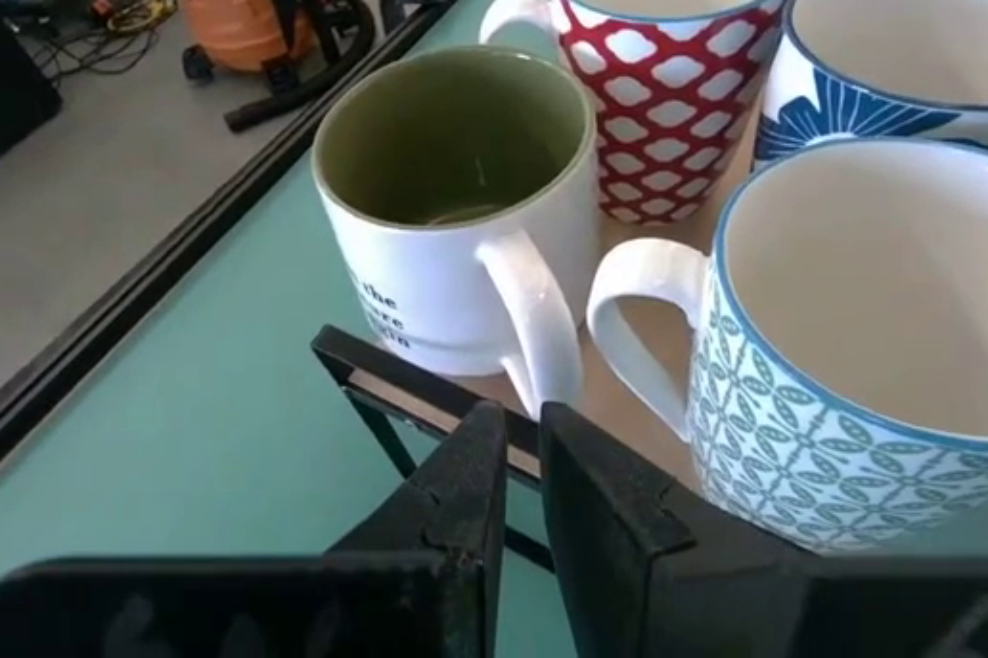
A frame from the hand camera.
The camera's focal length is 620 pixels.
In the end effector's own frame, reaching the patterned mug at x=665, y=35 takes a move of 52 mm right, 73 mm up and 115 mm forward.
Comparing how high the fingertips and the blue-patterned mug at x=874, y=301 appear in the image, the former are lower.
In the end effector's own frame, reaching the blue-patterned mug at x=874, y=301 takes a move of 100 mm right, 3 mm up and 61 mm forward.
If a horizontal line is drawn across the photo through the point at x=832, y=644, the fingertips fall above it.
